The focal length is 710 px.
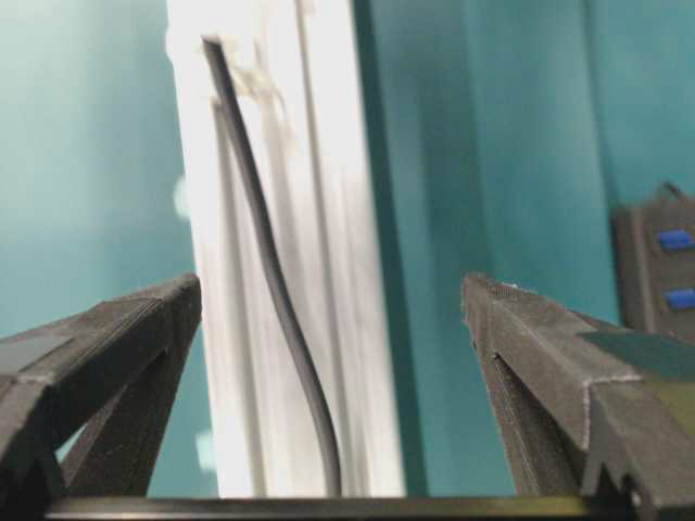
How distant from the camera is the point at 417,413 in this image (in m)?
0.257

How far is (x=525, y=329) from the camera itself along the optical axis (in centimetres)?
11.0

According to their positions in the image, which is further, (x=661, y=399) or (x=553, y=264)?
(x=553, y=264)

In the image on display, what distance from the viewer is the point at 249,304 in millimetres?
236

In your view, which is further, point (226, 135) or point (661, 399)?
point (226, 135)

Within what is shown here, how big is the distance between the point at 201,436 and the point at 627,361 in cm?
18.9

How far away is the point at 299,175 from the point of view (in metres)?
0.237

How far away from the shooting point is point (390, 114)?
26.0 cm

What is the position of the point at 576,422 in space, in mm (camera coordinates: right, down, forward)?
(30, 19, 90)

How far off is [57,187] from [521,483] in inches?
7.90

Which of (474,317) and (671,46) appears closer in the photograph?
(474,317)

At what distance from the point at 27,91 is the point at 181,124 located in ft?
0.219

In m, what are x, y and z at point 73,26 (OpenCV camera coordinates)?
(-0.099, -0.090, 0.258)

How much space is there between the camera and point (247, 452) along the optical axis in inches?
9.06

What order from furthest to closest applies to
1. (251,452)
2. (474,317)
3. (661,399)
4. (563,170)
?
1. (563,170)
2. (251,452)
3. (474,317)
4. (661,399)

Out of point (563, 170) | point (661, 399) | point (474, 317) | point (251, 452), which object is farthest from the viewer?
point (563, 170)

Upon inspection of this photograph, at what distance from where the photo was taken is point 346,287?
0.766 ft

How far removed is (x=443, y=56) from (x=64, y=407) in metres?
0.211

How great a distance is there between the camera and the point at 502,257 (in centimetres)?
25.9

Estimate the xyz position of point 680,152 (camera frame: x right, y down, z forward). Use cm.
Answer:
(12.6, -4.4, 26.4)

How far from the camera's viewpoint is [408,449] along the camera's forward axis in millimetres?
256

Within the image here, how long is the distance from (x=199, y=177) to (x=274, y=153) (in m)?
0.026

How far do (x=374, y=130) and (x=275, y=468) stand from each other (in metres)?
0.124
